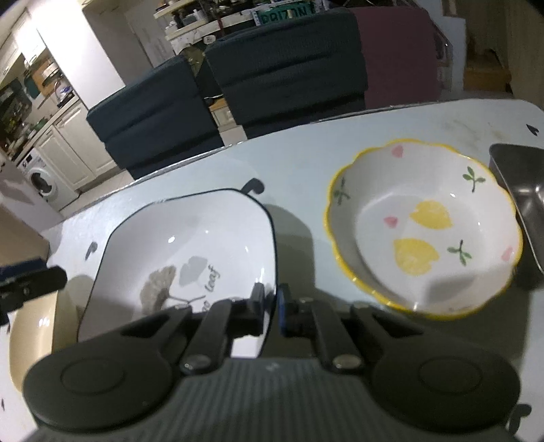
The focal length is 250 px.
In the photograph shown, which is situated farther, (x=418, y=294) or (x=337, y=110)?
(x=337, y=110)

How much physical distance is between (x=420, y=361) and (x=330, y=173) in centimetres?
21.5

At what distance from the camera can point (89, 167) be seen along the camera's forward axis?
1834 millimetres

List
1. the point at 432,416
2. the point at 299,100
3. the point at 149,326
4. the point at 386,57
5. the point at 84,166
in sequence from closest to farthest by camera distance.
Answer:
the point at 432,416 < the point at 149,326 < the point at 299,100 < the point at 386,57 < the point at 84,166

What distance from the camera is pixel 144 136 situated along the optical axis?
63.3 centimetres

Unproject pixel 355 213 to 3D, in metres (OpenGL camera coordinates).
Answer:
(0.067, 0.016, -0.198)

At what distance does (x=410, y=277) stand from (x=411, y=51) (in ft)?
5.416

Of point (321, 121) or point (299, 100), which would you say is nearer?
point (321, 121)

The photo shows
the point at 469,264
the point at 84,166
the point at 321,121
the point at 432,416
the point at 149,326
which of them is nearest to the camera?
the point at 432,416

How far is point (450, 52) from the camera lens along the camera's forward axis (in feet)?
3.818

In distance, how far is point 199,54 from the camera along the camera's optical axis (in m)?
1.329

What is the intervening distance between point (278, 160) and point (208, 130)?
46.5cm

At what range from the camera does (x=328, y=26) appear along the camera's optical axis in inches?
17.12

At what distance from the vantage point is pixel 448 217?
0.570 feet

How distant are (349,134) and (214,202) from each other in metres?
0.181

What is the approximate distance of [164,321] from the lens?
3.04 inches

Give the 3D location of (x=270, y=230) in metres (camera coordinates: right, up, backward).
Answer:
(-0.002, 0.002, -0.156)

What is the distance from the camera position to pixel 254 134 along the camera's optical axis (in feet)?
2.215

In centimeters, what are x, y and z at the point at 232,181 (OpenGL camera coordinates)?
(-4.6, 5.9, -27.9)

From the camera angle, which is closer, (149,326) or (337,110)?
(149,326)

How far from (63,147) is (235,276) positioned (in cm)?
248.1

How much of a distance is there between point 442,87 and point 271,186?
6.952 feet

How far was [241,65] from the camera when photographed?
1.655 feet
